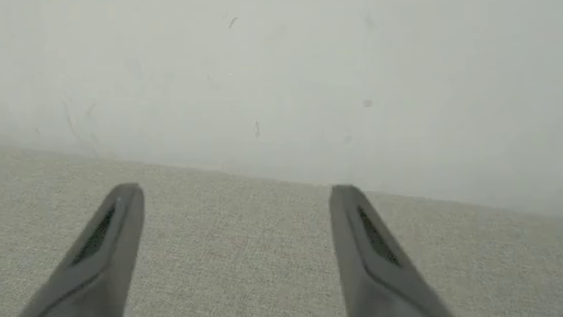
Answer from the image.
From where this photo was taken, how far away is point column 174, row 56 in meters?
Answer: 0.567 meters.
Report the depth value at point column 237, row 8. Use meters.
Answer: 0.522 meters.
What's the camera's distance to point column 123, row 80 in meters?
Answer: 0.598 meters.
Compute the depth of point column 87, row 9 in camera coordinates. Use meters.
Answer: 0.554 meters.
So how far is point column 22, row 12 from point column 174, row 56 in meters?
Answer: 0.203 meters.
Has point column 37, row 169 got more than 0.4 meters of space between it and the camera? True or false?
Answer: True.
